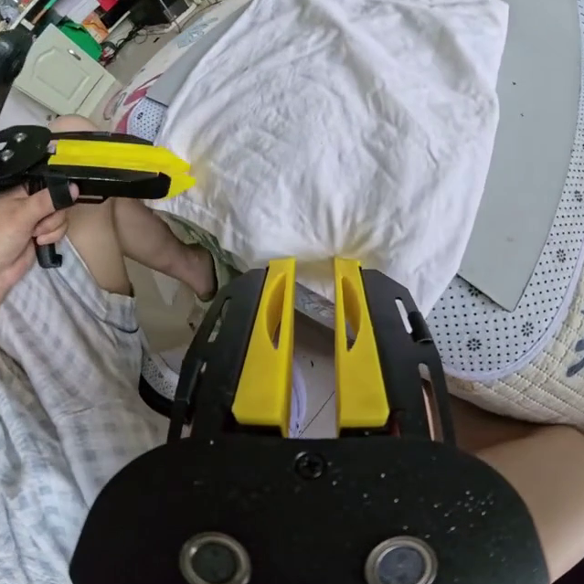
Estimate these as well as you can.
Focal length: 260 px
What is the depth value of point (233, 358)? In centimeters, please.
approx. 7.8 centimeters
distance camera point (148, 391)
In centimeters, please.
approx. 40.1 centimeters
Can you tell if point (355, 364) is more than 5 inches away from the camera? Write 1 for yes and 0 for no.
0
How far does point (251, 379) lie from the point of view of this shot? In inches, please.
approx. 2.8 inches
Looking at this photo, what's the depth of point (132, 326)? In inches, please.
approx. 15.5 inches
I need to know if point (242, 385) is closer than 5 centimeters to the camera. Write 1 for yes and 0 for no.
0
